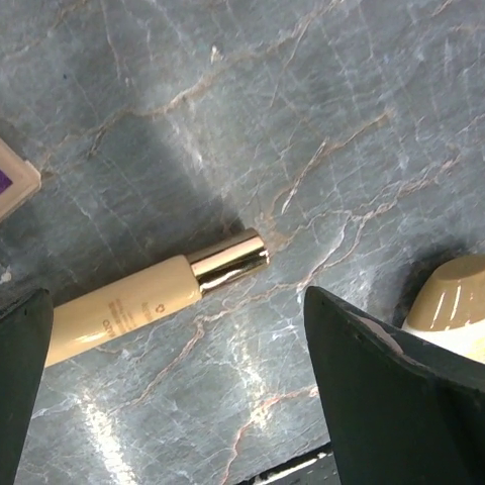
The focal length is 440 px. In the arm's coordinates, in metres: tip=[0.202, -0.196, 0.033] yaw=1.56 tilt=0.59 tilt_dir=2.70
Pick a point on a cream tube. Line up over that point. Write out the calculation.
Cream tube: at (170, 285)
Where the gripper would land: (171, 290)
Error right in the image ≈ 0.000 m
Error up in the image ≈ 0.001 m
Image right, in the arm's axes = (cos(yaw), sin(yaw)) = (cos(1.56), sin(1.56)) = (0.011, 1.000)
Image up, in the arm's axes = (-sin(yaw), cos(yaw)) = (-1.000, 0.011)
Move = error right × image right + error up × image up = 0.000 × (0.011, 1.000) + 0.001 × (-1.000, 0.011) = (-0.001, 0.000) m
Goal = tip + move = (0.202, -0.196) + (-0.001, 0.000) = (0.201, -0.196) m
Distance to move = √((-0.001)² + 0.000²) = 0.001 m
Lined up already (within 0.02 m)? 0.001 < 0.02, so yes
